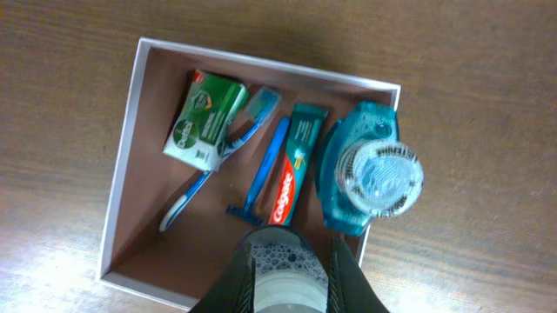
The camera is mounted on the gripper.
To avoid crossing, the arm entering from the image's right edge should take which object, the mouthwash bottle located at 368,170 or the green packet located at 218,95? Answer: the mouthwash bottle
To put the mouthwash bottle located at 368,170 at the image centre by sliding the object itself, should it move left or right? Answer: left
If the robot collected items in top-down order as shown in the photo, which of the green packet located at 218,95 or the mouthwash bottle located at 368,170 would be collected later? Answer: the mouthwash bottle
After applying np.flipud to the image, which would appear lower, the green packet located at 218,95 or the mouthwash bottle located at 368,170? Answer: the green packet
